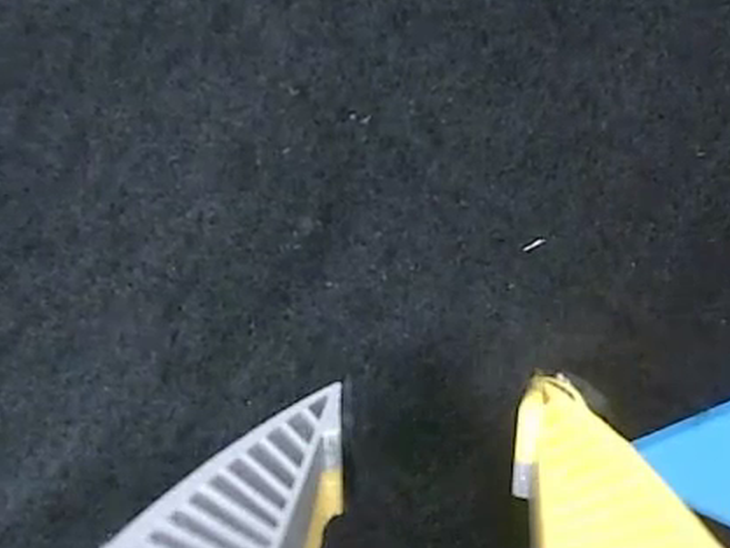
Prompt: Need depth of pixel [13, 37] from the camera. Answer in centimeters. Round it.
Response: 15 cm

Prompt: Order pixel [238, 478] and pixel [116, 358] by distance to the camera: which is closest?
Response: pixel [238, 478]

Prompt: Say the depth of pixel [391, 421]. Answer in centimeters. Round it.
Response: 15 cm

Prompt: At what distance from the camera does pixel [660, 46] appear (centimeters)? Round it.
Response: 16 cm

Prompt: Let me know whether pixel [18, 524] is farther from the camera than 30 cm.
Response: no

